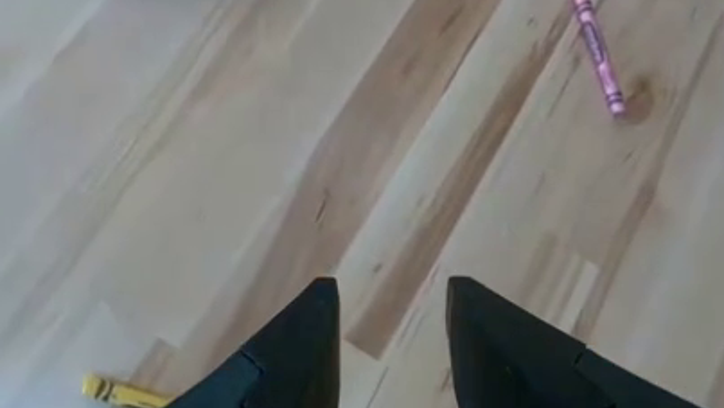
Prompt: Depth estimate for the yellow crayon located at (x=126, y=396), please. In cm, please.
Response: Looks like 26.7 cm.

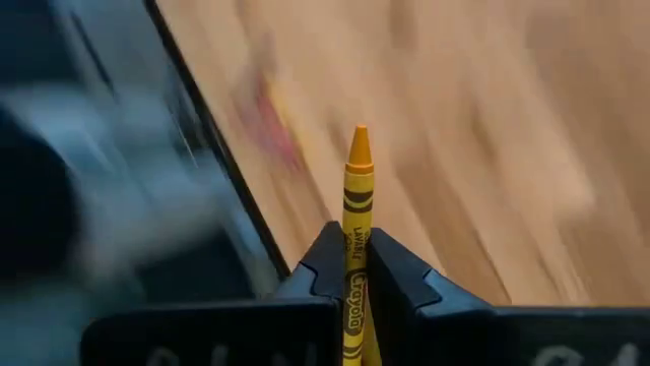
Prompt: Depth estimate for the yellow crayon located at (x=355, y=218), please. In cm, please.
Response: Looks like 9.2 cm.

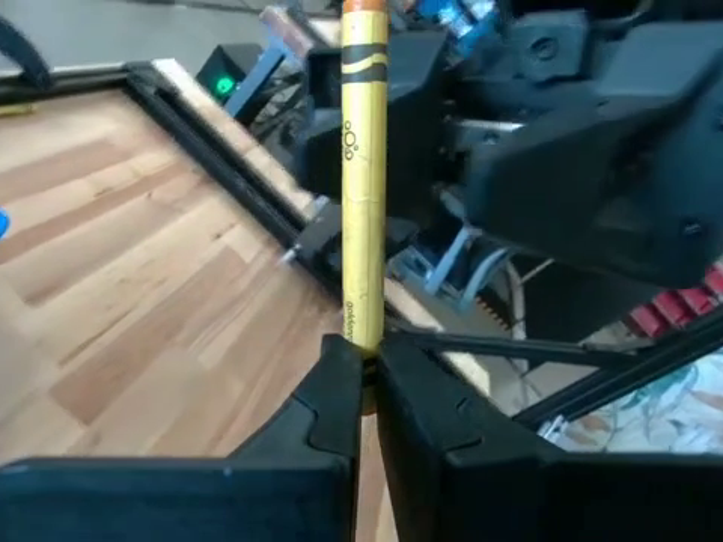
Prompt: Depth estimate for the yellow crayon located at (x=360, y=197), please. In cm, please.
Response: Looks like 9.4 cm.

